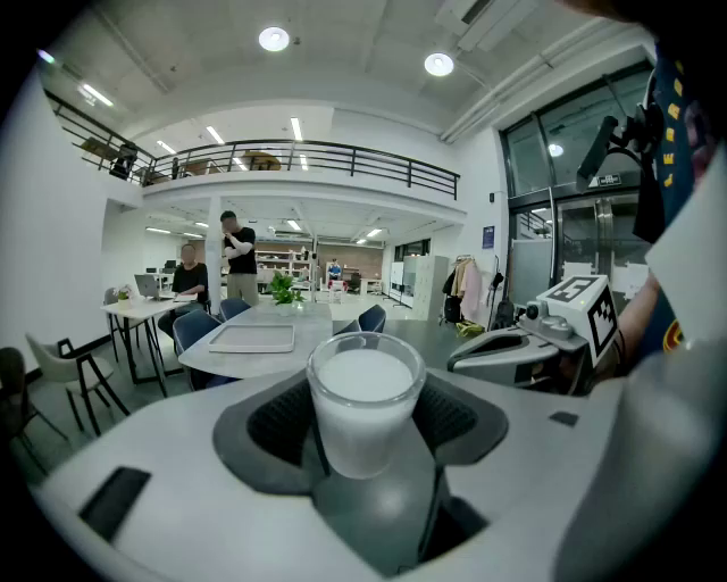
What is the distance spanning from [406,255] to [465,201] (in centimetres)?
305.6

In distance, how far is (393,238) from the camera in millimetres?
6401

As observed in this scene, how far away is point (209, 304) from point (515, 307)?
4.846 metres

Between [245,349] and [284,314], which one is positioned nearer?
[245,349]

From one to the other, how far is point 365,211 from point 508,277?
359.9cm

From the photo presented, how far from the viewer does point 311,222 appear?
16.896ft

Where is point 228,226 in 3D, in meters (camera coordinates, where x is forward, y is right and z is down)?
(1.755, -1.653, -0.758)

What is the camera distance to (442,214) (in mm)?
3433

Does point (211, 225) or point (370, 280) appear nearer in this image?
point (211, 225)

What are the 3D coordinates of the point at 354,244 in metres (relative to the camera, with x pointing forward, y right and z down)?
(6.323, -0.270, -1.608)

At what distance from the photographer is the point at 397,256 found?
656.4 centimetres

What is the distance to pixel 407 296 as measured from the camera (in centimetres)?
598.5

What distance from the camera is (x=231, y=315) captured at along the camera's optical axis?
1092 millimetres

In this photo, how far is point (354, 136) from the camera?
3109mm

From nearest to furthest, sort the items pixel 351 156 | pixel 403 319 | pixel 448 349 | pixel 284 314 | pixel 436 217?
1. pixel 284 314
2. pixel 448 349
3. pixel 351 156
4. pixel 436 217
5. pixel 403 319

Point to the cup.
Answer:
(365,391)

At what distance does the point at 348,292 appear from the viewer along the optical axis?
664.6 centimetres

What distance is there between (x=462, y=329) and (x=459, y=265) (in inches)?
47.91
